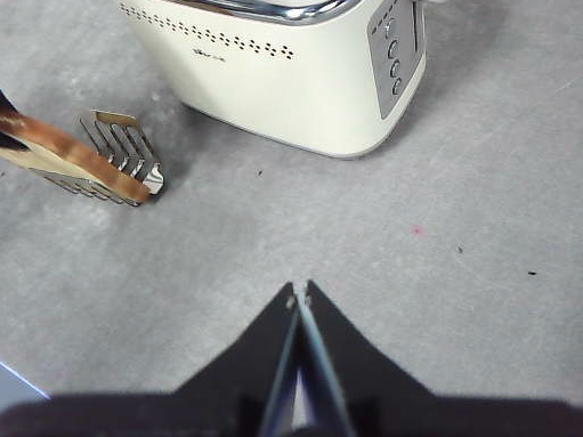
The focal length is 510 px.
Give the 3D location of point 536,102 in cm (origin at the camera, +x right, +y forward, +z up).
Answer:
(21.5, 44.5, 10.2)

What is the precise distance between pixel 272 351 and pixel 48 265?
0.458 m

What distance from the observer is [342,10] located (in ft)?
1.026

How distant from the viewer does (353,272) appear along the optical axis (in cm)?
41.6

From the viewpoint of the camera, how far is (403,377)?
86mm

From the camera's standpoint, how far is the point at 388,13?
13.66 inches

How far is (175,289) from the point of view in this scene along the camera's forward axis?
1.471ft

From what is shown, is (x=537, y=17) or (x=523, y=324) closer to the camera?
(x=523, y=324)

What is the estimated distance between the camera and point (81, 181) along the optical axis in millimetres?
451

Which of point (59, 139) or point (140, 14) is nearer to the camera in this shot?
point (59, 139)

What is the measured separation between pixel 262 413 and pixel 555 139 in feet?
1.390

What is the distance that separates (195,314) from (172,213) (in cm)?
10.4

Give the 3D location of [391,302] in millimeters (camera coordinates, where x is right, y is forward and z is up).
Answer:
(77, 397, -65)

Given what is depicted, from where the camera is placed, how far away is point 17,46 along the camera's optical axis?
661 mm

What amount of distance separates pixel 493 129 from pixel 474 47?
0.099 m

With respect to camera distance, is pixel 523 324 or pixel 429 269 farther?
pixel 429 269

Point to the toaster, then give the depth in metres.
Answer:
(269, 38), 0.337 metres

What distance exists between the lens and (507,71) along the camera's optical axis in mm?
467
